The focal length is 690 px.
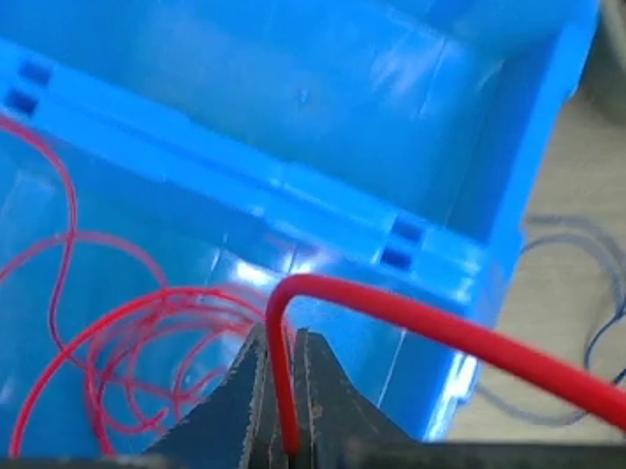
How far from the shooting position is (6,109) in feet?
0.724

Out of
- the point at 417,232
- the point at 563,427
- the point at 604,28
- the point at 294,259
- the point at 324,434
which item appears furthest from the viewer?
the point at 563,427

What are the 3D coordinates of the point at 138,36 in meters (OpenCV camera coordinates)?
(-0.086, -0.097, 0.341)

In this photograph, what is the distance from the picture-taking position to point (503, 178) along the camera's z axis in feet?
1.046

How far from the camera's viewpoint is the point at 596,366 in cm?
36.8

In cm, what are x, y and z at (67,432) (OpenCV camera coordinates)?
(-11.2, 9.1, 31.1)

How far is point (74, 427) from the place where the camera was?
1.022 feet

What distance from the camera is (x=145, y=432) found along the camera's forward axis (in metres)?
0.317

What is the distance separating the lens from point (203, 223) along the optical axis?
28.7 cm

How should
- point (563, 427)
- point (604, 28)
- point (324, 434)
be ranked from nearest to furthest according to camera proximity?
1. point (324, 434)
2. point (604, 28)
3. point (563, 427)

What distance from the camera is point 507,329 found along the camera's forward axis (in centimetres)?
36.1

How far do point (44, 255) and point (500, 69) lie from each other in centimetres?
25.1

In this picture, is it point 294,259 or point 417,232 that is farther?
point 294,259

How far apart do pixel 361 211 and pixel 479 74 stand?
6.74 inches

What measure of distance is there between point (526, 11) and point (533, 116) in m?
0.050

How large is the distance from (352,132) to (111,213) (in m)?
0.126

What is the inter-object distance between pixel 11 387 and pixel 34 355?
17 mm

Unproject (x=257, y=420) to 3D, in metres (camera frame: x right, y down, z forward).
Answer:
(-0.007, 0.025, 0.091)

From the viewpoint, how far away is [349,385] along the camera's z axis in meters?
0.105

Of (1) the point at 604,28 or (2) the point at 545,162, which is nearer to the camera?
(1) the point at 604,28

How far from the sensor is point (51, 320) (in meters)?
0.312

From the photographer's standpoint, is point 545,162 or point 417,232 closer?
point 417,232

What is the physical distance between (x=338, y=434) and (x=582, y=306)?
0.319m
